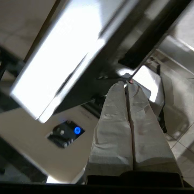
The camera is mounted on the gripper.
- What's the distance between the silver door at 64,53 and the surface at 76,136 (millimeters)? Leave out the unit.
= 227
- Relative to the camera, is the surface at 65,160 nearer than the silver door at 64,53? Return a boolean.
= False
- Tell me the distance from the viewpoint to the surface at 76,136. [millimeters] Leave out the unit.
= 300
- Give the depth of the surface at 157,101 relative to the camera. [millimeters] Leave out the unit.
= 943
